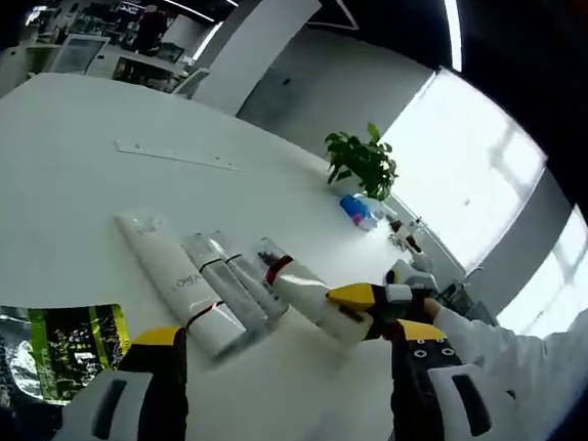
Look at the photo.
The z-distance from the camera to the flat white strip @ (173, 156) is 0.368 m.
The segment joining the flat white strip @ (173, 156) and the spot at (169, 84) has a length of 2.994 m.
Straight-line distance, the potted plant @ (365, 161) to the spot at (365, 65): 2.469 m.
The spot at (160, 314) and the spot at (300, 43) are 4.171 m apart.
